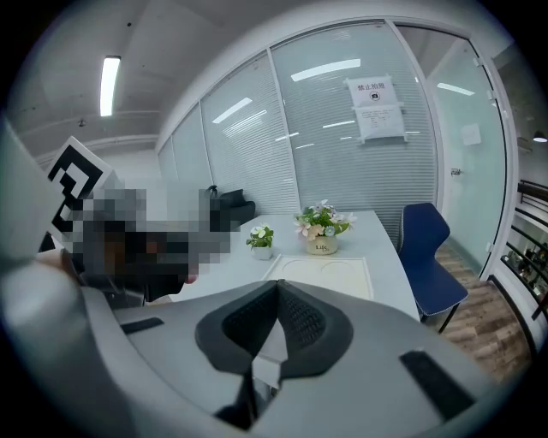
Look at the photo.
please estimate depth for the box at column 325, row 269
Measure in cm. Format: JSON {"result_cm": 29.5}
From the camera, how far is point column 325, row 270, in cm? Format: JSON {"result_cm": 29.2}
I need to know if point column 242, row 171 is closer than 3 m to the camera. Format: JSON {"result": true}
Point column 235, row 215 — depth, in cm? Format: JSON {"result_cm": 125.2}
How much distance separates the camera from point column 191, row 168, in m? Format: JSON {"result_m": 1.729}
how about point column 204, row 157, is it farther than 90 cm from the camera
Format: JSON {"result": true}
